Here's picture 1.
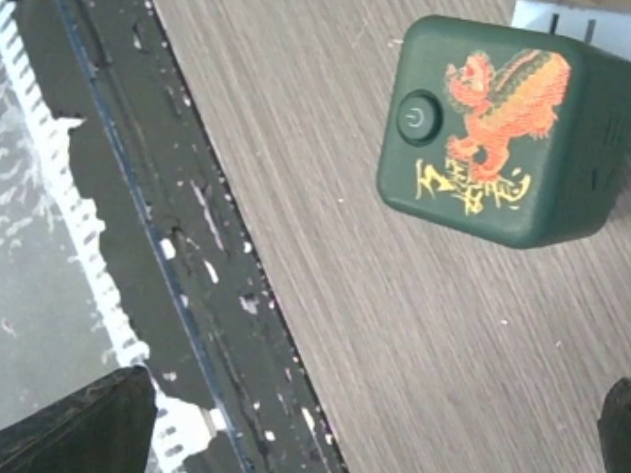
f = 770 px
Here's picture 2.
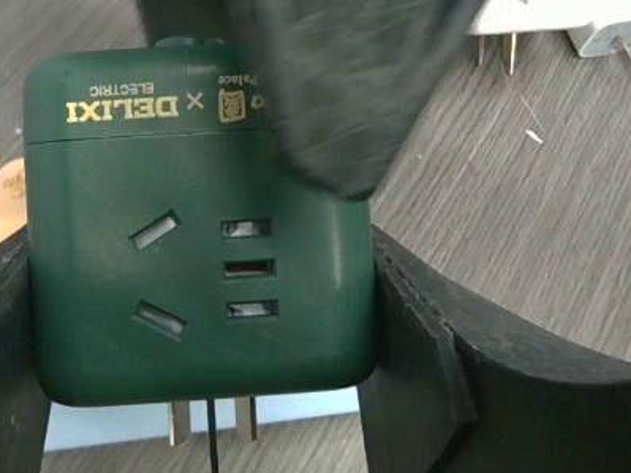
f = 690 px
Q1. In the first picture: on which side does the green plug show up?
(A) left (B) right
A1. B

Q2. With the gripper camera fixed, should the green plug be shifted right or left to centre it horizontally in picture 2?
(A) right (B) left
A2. A

